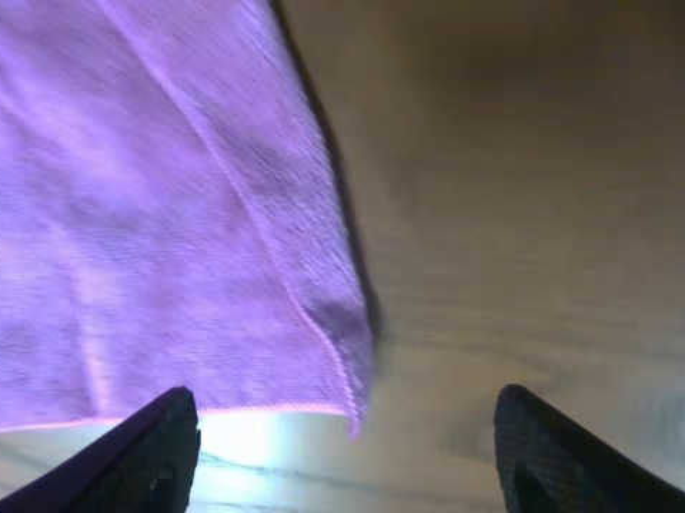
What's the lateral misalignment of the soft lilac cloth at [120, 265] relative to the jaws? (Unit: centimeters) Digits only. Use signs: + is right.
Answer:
-9.6
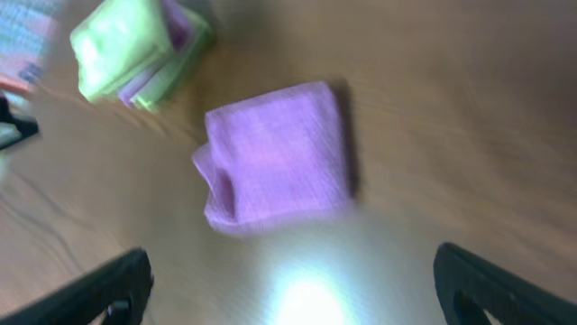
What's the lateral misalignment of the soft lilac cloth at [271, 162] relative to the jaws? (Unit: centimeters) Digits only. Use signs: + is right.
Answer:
-1.5
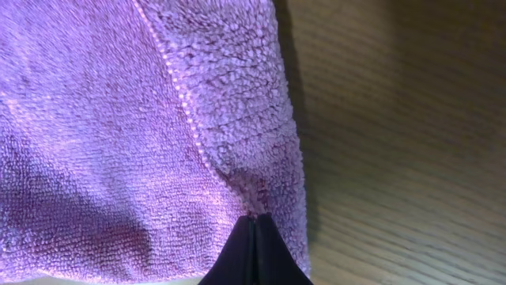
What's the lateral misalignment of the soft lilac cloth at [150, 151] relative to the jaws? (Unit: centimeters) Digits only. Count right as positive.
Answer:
-4.1
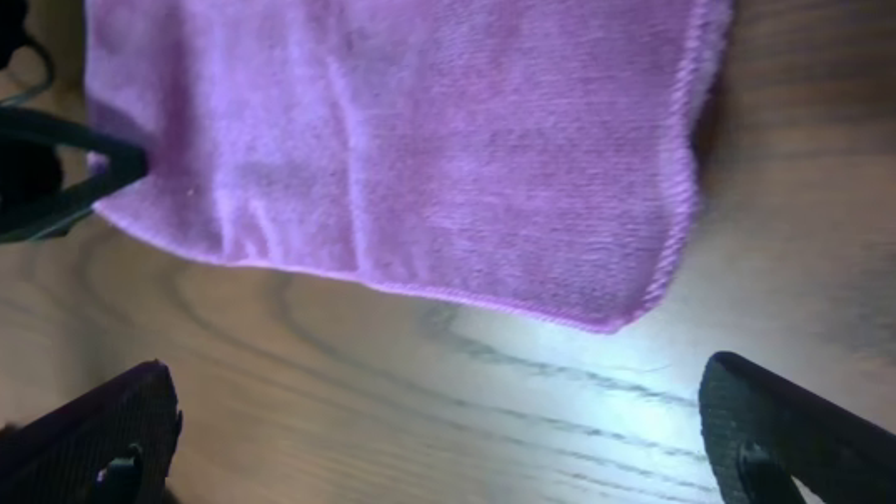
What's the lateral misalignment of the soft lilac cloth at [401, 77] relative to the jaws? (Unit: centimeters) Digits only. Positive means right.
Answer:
-1.1
